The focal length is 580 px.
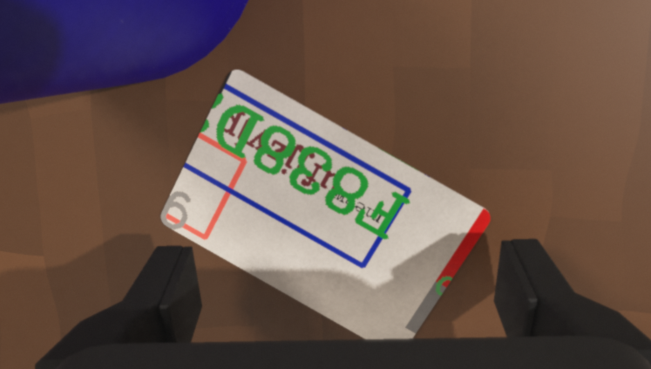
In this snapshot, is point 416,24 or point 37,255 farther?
point 37,255

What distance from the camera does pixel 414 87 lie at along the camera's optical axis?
159 millimetres

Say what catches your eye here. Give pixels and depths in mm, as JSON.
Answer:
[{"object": "card", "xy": [321, 212], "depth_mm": 171}]

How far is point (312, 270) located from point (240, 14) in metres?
0.078

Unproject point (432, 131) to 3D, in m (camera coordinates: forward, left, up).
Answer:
(0.161, -0.030, 0.015)

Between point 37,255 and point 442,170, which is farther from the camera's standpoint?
point 37,255

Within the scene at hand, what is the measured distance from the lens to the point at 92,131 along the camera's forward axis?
0.578 feet

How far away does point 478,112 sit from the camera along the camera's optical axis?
0.158 metres

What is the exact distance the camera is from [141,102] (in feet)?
0.564

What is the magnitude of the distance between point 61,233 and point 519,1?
15.4cm

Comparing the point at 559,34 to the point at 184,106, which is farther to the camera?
the point at 184,106

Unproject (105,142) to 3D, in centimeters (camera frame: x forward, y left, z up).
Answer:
(17.7, 6.7, 1.3)

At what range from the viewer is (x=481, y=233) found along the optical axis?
0.165 meters

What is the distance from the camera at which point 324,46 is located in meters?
0.160

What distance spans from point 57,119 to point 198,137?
0.148ft

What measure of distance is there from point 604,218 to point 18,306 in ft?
0.613

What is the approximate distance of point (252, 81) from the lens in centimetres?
16.4

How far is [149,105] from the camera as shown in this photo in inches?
6.76
